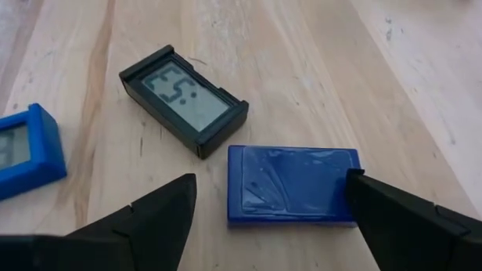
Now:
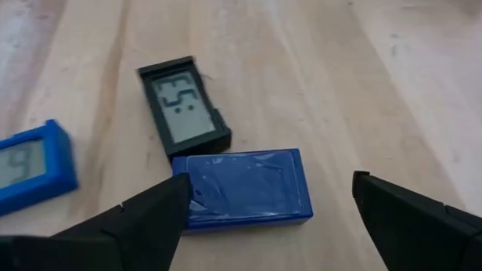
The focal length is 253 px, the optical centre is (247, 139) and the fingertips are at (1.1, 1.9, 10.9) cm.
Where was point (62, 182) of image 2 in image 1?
[49, 170]
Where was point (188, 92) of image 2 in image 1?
[183, 81]
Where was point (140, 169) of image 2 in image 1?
[133, 155]
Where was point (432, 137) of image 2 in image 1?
[429, 120]
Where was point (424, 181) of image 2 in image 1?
[422, 163]
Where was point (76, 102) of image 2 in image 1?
[61, 87]
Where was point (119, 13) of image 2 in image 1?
out of view
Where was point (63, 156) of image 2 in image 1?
[49, 142]
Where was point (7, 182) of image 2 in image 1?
out of view
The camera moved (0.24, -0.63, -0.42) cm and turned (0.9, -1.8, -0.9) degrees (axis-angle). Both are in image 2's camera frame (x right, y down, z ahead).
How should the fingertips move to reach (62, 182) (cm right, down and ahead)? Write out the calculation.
In image 1: (49, 170)
Lens distortion: small
With the camera's turn undone = (49, 170) rotated by (-0.9, 1.8, 0.9) degrees = (61, 170)
Disparity in y = 170 - 182 = -12 px
Pixels from centre = 170 - 139 = 31 px
Depth = (focal length * move down - pixels from centre * move ahead) / disparity = (253 * (-0.63) - 31 * (-0.42)) / (-12) = (-159.39 - (-13.02)) / (-12) = -146.37 / (-12) = 12.2 cm
Right of the camera = (x - centre x) * depth / focal length = (62 - 247) * 12.2 / 253 = -8.9 cm
Down from the camera = (y - centre y) * depth / focal length = (182 - 139) * 12.2 / 253 = 2.1 cm
From the fingertips = (right, down, depth) - fingertips = (-8.9, 2.1, 12.2) - (1.1, 1.9, 10.9) = (-10.0, 0.2, 1.3) cm
Would closing now pinch that exact spot? no
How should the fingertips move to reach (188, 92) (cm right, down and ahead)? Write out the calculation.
In image 1: (183, 81)
Lens distortion: small
With the camera's turn undone = (183, 81) rotated by (-0.9, 1.8, 0.9) degrees = (192, 85)
Disparity in y = 85 - 92 = -7 px, too small to triangulate
Depth by eye ~ 14.0 cm
Right of the camera = (x - centre x) * depth / focal length = (188 - 247) * 14.0 / 253 = -3.3 cm
Down from the camera = (y - centre y) * depth / focal length = (92 - 139) * 14.0 / 253 = -2.6 cm
From the fingertips = (right, down, depth) - fingertips = (-3.3, -2.6, 14.0) - (1.1, 1.9, 10.9) = (-4.4, -4.5, 3.1) cm
Would closing now pinch that exact spot? no
